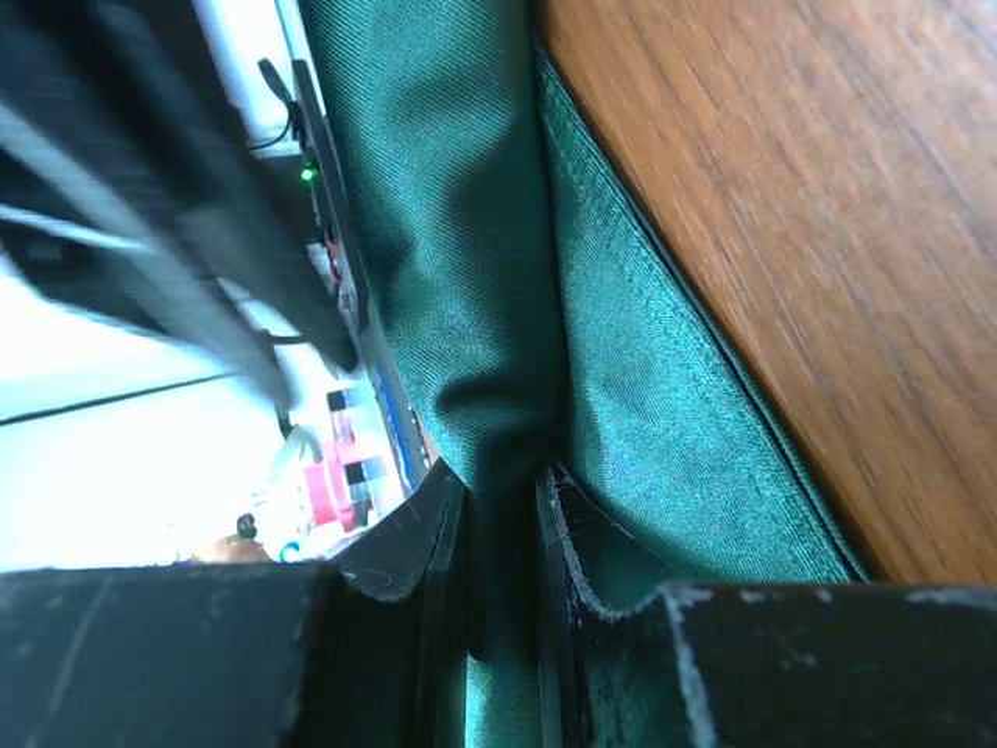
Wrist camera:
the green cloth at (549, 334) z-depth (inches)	4.6
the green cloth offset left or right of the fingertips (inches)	right by 0.3
